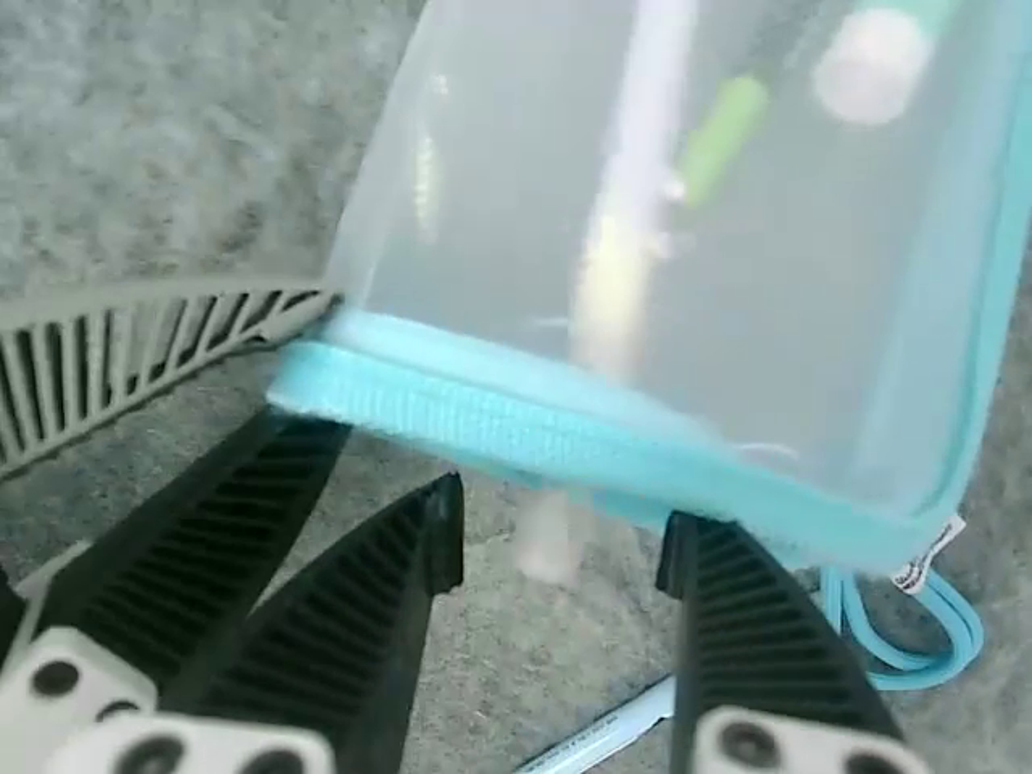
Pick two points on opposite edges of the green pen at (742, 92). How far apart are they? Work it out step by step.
True size ~ 1.2 cm
Edge pixels: (726, 82), (766, 107)
Size in the image = sqrt((766 - 726)**2 + (107 - 82)**2) = 47 px
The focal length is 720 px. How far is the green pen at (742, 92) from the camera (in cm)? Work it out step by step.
Depth = focal length * true size / size in the image = 720 * 1.2 / 47 = 18.4 cm
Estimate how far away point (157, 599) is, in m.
0.122
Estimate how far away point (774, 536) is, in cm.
12.5
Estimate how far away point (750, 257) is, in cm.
19.1
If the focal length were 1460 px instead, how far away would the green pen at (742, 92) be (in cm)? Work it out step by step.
Depth = focal length * true size / size in the image = 1460 * 1.2 / 47 = 37.3 cm
